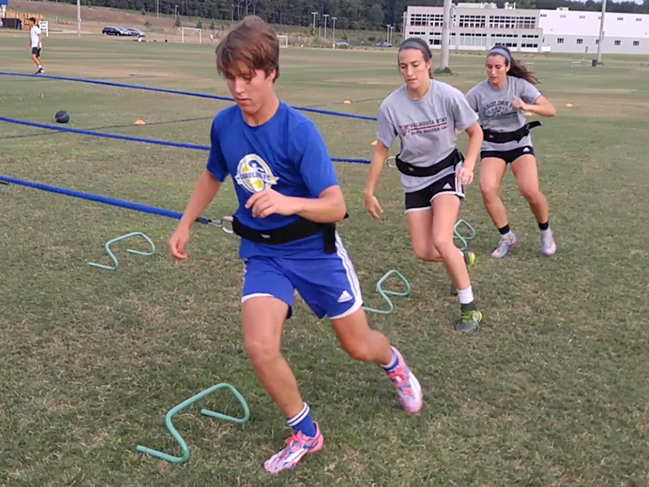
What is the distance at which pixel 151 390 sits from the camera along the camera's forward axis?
4045 mm

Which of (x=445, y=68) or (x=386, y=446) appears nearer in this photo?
(x=386, y=446)

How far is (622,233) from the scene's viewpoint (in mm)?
7715

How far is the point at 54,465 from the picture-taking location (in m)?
3.30

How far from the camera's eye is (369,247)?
22.8ft

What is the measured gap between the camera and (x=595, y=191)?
9859mm

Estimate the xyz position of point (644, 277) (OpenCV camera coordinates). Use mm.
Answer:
(2737, 288, 6321)

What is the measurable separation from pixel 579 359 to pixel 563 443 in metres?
1.08

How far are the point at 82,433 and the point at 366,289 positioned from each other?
2.80 m

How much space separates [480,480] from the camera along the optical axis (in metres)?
3.33

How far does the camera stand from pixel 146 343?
4.63 m

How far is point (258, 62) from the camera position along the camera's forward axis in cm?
299

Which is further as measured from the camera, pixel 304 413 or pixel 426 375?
pixel 426 375

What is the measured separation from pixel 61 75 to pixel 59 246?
20.7 meters

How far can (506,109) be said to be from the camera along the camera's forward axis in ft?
21.2

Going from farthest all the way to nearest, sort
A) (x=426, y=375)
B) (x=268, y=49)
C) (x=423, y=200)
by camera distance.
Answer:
1. (x=423, y=200)
2. (x=426, y=375)
3. (x=268, y=49)

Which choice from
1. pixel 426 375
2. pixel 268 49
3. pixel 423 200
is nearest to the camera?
pixel 268 49

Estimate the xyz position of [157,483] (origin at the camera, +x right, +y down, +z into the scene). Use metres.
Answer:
(-0.75, 1.07, 3.20)

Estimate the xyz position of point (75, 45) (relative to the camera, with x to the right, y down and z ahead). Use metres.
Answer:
(-18.58, -14.77, 52.98)

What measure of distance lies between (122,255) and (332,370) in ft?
9.06

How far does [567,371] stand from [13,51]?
4121 cm

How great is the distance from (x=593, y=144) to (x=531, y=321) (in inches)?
402

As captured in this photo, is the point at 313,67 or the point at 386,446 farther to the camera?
the point at 313,67
